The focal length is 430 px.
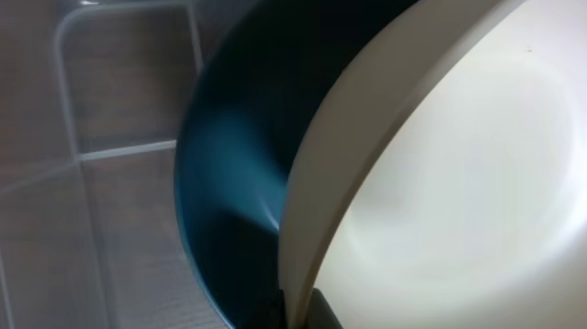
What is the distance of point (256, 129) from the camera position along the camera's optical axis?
16.2cm

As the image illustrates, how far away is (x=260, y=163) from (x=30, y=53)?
0.14 meters

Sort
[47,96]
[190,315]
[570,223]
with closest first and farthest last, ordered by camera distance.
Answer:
[570,223], [47,96], [190,315]

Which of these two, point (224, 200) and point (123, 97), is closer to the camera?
point (224, 200)

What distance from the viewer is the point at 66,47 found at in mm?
211

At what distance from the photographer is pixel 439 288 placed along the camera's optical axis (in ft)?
0.50

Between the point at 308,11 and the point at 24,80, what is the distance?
0.15 metres

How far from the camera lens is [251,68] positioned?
0.16 meters

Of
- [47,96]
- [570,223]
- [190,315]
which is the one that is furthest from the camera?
[190,315]

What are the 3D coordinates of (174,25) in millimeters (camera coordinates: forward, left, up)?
(224, 63, 73)

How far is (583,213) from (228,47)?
0.14m

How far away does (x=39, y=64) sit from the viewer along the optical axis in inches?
8.22

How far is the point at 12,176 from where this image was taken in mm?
208

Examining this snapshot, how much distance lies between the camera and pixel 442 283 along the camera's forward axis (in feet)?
0.50

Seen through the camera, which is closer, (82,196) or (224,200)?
(224,200)

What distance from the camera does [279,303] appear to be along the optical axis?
8.6 cm

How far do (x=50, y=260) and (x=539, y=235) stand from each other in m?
0.22

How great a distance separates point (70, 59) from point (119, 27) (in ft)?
0.10

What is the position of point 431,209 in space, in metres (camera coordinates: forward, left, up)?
(0.143, -0.045, -0.015)

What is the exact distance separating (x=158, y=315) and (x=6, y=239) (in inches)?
3.33

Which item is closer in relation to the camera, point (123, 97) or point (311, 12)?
point (311, 12)

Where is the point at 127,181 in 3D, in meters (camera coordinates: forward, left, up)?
(0.222, 0.086, -0.009)

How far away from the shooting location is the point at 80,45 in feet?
0.70
